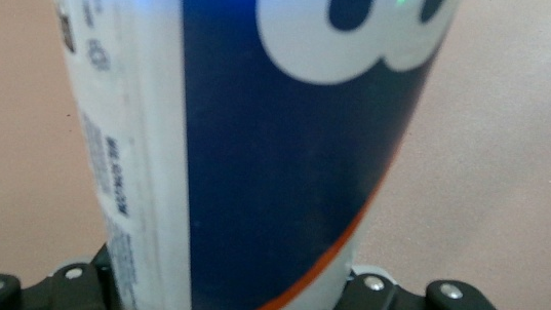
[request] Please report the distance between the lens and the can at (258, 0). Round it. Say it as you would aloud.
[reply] five centimetres
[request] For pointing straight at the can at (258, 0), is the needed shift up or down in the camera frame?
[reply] up
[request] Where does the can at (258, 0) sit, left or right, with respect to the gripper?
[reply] right
